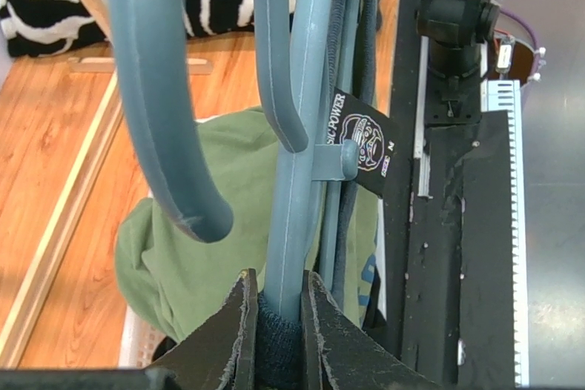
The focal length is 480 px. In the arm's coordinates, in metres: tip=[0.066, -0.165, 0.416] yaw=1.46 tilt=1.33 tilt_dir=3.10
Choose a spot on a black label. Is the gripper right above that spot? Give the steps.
Black label: at (358, 123)
Spot straight below the gripper: (282, 286)
Gap right in the image ≈ 0.026 m
Gap up in the image ≈ 0.056 m
Image right, in the arm's axes = (cos(yaw), sin(yaw)) = (cos(1.46), sin(1.46)) = (0.111, 0.994)
Image up, in the arm's axes = (-sin(yaw), cos(yaw)) = (-0.994, 0.111)
Move = gap right * image right + gap up * image up = 0.026 * (0.111, 0.994) + 0.056 * (-0.994, 0.111) = (-0.053, 0.032) m
Goal = tip + move = (0.066, -0.165) + (-0.053, 0.032) = (0.013, -0.133) m
Length of the move = sqrt((-0.053)^2 + 0.032^2) = 0.062 m
Lined up (within 0.02 m)? 0.062 >= 0.02, so no
